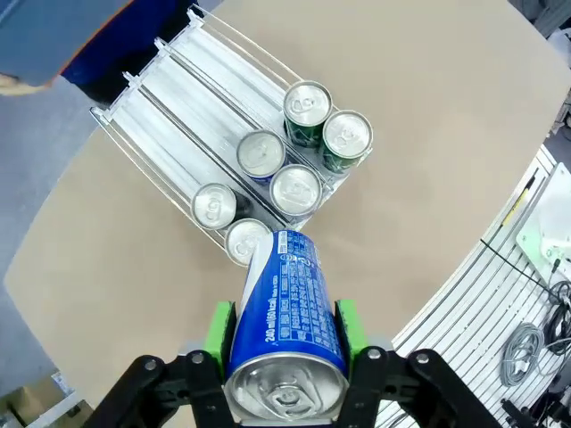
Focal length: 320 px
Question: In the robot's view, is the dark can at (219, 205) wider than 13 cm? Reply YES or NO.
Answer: NO

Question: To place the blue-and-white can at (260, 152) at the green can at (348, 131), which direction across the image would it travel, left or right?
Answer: right

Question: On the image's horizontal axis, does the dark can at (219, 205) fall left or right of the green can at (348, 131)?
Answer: left

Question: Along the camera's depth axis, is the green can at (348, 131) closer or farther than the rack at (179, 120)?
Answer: closer

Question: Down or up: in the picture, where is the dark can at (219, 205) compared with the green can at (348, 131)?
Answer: down

